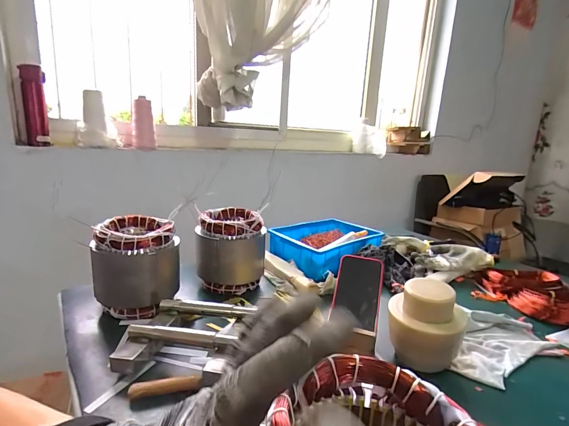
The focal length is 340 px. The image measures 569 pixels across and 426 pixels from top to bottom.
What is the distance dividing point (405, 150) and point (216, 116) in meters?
1.111

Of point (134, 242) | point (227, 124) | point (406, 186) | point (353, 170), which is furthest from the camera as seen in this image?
point (406, 186)

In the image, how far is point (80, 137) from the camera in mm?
1001

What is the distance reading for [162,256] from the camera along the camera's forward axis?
0.605m

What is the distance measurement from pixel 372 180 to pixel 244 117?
0.650 metres

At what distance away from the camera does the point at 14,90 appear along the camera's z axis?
917 millimetres

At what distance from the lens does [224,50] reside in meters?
1.075

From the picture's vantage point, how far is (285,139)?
1498mm

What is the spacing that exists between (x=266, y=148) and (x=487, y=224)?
113.9 cm

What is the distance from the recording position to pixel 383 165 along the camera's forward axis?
170.6 cm

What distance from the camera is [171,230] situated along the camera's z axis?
629 mm

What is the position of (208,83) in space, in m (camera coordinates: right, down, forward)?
(-0.248, -0.418, 1.091)

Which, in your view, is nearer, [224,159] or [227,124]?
[224,159]

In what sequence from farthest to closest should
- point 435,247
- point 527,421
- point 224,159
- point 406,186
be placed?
point 406,186 → point 224,159 → point 435,247 → point 527,421

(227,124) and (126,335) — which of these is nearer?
(126,335)

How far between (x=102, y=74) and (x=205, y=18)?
19.78 inches

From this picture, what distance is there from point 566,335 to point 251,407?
0.748 metres

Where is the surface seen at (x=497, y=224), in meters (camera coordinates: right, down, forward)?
(1.096, 0.059, 1.773)

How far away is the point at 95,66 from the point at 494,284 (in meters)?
1.445

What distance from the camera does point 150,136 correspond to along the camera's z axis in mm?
1085

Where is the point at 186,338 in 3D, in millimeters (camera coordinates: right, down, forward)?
(-144, 185, 482)

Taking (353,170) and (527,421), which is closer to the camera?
(527,421)

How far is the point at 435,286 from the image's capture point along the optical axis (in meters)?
0.520
